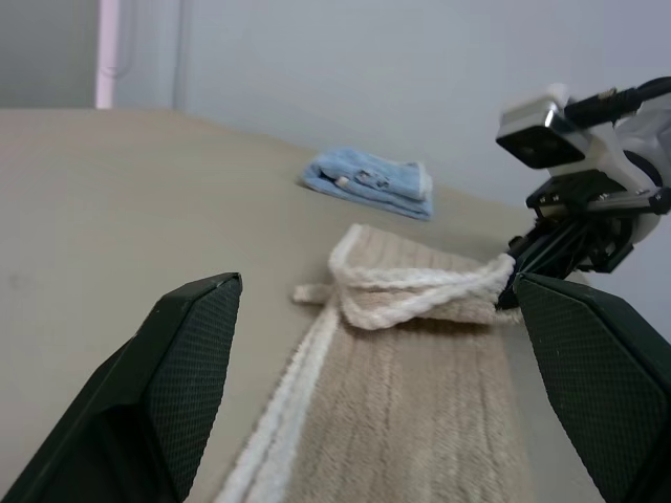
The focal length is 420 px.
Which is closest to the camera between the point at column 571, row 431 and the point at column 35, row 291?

the point at column 571, row 431

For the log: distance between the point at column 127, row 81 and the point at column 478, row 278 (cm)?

85.5cm

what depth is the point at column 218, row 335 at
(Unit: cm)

8.8cm

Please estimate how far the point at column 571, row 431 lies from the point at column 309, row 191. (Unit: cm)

42.6cm

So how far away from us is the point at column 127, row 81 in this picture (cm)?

82.3cm

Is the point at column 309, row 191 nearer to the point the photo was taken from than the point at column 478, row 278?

no

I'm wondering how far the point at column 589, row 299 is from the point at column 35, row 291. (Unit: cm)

24.5cm

